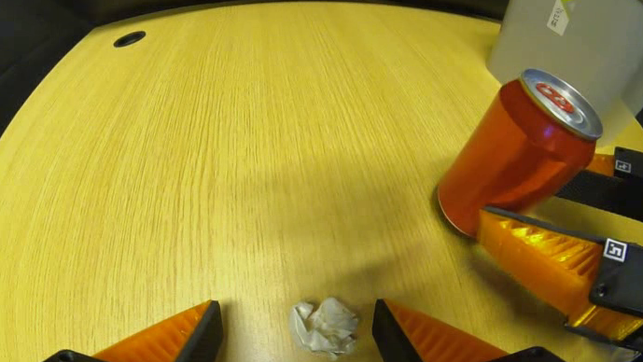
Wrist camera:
> Figure out the depth difference between the point at <102, 272> and the closer point at <202, 323>
1.1 inches
> Figure out the depth difference between the point at <381, 71> and the closer point at <494, 146>
6.2 inches
> Figure out the depth difference between the point at <450, 99> and the closer point at <336, 225>
3.4 inches
> How far away from the viewer does the point at <150, 261> sit?
6.1 inches
> The point at <102, 272> is how far from the point at <381, 71>?
12.3 inches
